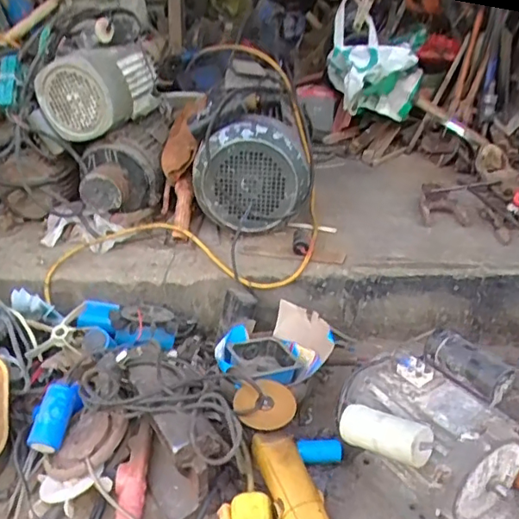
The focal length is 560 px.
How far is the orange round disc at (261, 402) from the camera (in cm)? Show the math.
Opposite edges: (232, 405), (297, 405)
Actual size ≈ 10.3 cm
Apparent size = 297 - 232 = 65 px
Distance from the camera = focal length * actual size / apparent size = 560 * 10.3 / 65 = 88.7 cm
